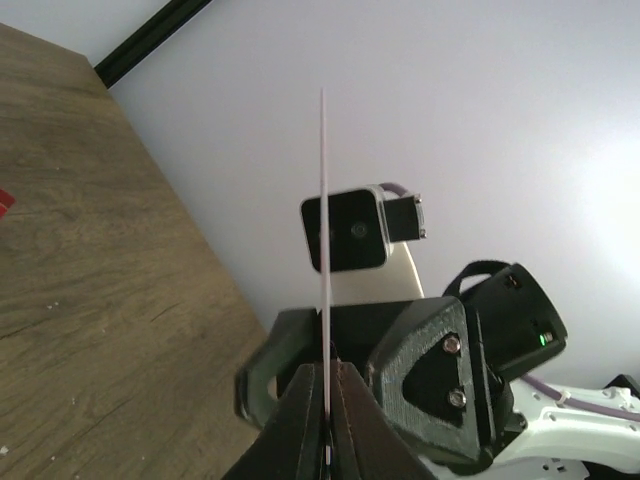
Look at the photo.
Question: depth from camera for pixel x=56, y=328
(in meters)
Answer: Close to 0.359 meters.

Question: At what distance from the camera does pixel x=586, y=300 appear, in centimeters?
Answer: Depth: 65.9 centimeters.

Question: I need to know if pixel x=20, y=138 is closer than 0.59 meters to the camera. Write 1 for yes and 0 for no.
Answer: 1

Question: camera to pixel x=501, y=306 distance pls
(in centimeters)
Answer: Around 24.1 centimeters.

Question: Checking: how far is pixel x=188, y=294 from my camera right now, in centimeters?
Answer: Around 56.4 centimeters.

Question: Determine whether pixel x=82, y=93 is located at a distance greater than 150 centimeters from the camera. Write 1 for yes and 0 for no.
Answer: 0

